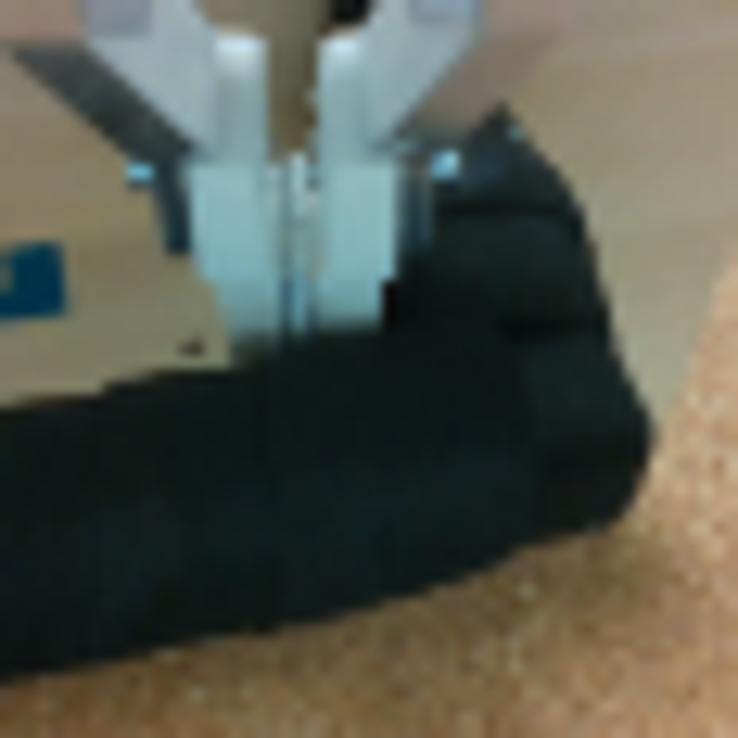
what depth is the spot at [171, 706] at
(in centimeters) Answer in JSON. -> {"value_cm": 30}
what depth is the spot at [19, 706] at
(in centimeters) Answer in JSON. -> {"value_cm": 29}
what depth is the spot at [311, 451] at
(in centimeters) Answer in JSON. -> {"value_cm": 19}
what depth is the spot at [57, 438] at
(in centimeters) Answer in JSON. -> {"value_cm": 19}
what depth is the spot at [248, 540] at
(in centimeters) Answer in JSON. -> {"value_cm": 19}
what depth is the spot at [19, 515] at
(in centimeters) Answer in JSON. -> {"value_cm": 19}
